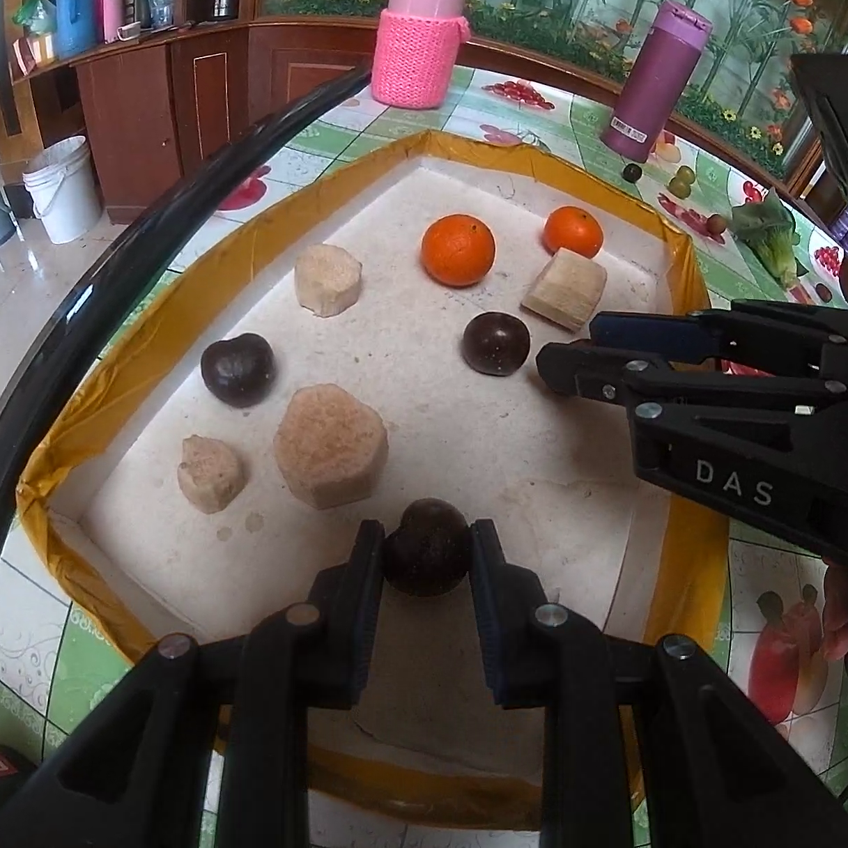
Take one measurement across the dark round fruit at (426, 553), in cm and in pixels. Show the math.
Actual span ≈ 2.8 cm
Edge pixels: (425, 597), (428, 498)
Span in the image = √((428 − 425)² + (597 − 498)²) = 99 px
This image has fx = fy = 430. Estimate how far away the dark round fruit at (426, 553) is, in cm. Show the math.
Depth = focal length × actual span / span in the image = 430 × 2.8 / 99 = 12.2 cm
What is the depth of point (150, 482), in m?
0.124
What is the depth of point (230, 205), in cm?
20.7
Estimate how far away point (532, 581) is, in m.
0.090
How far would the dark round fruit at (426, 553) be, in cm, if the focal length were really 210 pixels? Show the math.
Depth = focal length × actual span / span in the image = 210 × 2.8 / 99 = 5.9 cm
